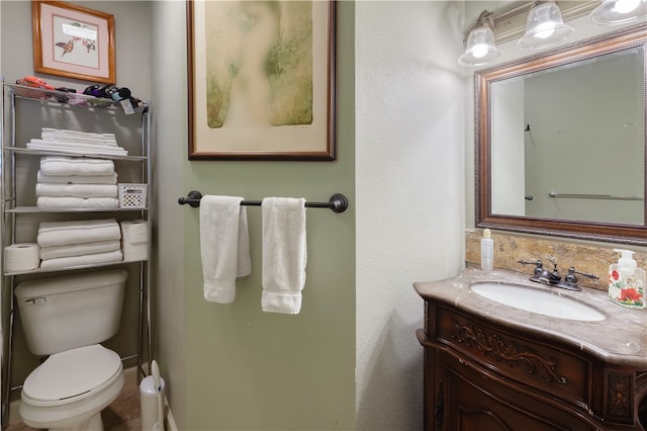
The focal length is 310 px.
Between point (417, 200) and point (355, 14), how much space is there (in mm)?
667

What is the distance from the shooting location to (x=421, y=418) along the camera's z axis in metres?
1.21

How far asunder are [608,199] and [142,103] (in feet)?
7.33

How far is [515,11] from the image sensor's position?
121cm

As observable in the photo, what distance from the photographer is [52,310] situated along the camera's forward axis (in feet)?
5.27

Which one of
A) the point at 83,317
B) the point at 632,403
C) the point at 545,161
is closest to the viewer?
the point at 632,403

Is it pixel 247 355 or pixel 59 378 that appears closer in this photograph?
pixel 247 355

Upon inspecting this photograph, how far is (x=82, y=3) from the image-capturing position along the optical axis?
5.87 ft

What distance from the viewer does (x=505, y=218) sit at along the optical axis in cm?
130

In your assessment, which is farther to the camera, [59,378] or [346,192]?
[59,378]

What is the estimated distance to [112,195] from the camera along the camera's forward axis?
5.55ft

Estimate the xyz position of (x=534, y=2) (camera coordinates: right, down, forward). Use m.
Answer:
(0.78, -0.79, 1.13)

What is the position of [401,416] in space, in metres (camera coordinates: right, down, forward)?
(0.29, 0.75, 1.15)

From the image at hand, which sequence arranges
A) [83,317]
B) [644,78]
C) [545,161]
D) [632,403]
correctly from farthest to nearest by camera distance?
[83,317], [545,161], [644,78], [632,403]

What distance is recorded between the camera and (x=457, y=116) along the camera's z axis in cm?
138

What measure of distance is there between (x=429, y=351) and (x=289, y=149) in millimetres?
846

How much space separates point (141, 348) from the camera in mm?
2016

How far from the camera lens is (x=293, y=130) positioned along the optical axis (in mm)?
1065

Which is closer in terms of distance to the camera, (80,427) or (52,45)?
(80,427)

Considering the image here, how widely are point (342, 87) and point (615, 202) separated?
3.30 ft

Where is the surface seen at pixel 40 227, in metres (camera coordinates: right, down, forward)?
(-1.45, 0.06, 1.57)

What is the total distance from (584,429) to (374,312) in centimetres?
57

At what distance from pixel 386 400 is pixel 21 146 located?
7.29 feet
